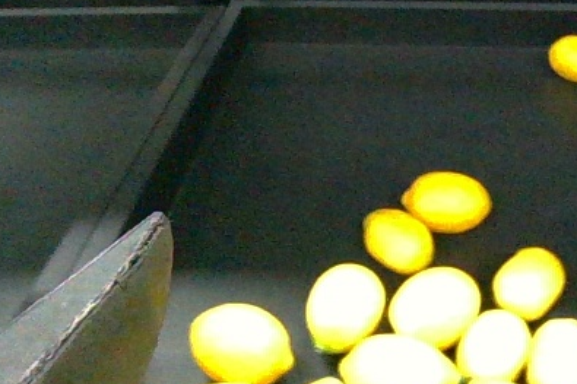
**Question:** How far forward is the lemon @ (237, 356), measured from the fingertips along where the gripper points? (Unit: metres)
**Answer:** 0.218 metres

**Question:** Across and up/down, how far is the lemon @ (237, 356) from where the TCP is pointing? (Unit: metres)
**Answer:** left: 0.107 metres, then down: 0.325 metres

